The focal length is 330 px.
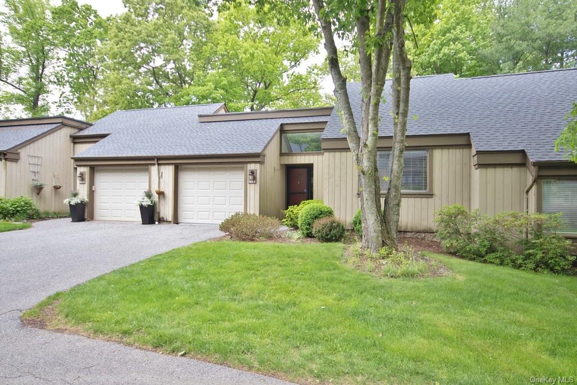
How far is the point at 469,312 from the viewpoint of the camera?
3.77m

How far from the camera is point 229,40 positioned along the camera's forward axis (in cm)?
2155

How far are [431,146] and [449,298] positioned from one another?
5678 mm

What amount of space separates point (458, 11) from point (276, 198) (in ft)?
56.6

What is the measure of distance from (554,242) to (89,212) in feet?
46.2

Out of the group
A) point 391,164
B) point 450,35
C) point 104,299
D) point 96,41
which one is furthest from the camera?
point 96,41

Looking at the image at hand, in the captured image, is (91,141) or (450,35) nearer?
(91,141)

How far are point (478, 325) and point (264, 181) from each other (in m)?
8.46

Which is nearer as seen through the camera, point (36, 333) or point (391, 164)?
point (36, 333)

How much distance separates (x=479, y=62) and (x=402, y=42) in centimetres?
1701

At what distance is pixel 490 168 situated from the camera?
7668mm

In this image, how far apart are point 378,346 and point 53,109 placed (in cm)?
3123

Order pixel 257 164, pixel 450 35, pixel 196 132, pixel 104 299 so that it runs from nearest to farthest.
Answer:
1. pixel 104 299
2. pixel 257 164
3. pixel 196 132
4. pixel 450 35

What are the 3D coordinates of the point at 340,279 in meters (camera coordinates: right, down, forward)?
(0.77, 1.28, 4.88)

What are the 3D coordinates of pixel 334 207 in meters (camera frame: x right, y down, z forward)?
(1.33, 0.42, 9.55)

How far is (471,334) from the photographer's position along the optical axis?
3.21 meters

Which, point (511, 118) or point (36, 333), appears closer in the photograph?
point (36, 333)

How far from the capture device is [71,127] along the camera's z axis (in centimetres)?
1516

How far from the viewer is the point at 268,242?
760 centimetres

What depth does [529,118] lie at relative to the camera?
28.2ft

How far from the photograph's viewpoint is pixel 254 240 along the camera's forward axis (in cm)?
783

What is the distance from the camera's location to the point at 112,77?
22.3 meters

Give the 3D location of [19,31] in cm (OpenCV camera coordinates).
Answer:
(-1904, -1137, 2336)
